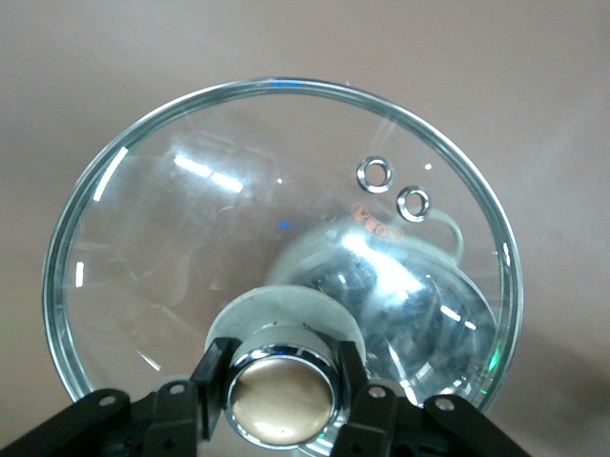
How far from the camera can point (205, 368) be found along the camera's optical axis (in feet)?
0.432

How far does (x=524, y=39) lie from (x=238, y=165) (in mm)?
388

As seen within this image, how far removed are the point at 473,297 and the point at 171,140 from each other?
17.9cm

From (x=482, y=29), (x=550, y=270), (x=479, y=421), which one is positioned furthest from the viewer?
(x=550, y=270)

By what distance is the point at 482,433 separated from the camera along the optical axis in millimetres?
96

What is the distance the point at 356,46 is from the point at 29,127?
399 millimetres

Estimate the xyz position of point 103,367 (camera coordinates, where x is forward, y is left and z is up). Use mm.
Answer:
(206, 115, -76)

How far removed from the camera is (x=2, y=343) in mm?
501

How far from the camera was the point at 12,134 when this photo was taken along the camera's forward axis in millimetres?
442

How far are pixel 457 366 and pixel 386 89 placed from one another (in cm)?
32.1

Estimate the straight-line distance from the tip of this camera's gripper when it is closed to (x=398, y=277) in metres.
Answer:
0.080

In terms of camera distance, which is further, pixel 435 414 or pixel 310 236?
pixel 310 236

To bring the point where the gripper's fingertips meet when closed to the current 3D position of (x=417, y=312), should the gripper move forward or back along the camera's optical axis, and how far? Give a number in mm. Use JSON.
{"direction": "forward", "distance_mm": 39}

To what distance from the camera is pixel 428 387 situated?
208mm

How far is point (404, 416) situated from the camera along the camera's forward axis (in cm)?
11.1

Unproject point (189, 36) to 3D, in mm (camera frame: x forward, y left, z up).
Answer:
(415, 134, 222)

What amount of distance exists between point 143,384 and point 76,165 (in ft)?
1.114

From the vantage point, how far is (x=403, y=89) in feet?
1.374

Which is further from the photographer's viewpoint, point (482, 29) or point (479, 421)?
point (482, 29)

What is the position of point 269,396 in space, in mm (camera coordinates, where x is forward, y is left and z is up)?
(135, 14, -60)

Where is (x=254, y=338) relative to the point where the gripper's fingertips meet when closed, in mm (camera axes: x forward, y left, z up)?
(-20, 11, 21)

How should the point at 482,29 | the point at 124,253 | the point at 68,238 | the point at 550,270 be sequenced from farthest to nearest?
the point at 550,270
the point at 482,29
the point at 124,253
the point at 68,238

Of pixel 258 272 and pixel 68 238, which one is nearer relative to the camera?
pixel 68 238

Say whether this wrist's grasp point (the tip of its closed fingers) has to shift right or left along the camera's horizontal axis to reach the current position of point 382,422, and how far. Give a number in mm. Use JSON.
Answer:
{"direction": "right", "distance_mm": 30}

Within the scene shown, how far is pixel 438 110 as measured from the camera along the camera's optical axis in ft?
1.385

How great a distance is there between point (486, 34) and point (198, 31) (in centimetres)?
32.1

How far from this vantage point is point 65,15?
0.413 metres
